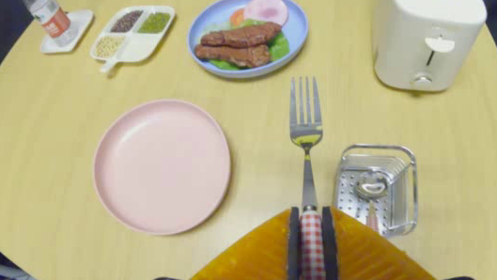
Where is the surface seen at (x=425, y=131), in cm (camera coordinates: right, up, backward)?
(23.9, 0.6, -36.7)

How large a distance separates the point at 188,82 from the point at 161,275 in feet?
1.093

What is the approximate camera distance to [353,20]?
1.591ft

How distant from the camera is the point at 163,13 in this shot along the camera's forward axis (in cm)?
55.5

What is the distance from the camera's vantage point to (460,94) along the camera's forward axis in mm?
384

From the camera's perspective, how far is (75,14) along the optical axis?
2.050 ft

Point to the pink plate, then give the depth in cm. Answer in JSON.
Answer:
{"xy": [161, 165], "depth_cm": 40.5}

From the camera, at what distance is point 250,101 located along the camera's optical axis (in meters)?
0.441

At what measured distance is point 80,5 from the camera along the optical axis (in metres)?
0.669

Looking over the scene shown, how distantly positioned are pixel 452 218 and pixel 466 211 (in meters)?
0.023

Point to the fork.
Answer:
[306, 126]

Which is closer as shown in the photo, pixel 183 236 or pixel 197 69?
pixel 183 236

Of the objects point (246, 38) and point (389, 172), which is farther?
point (246, 38)

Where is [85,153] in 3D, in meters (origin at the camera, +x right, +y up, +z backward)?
(-0.268, -0.040, -0.440)

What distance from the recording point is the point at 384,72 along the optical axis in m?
0.386

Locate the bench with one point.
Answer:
[39,130]

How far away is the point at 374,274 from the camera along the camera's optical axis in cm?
8.6

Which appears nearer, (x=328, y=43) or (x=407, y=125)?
(x=407, y=125)

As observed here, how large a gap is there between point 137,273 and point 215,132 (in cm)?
24.8

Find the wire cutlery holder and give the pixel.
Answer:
[378,185]

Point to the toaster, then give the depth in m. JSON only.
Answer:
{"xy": [425, 27], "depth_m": 0.278}

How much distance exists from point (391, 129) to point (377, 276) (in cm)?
33.9
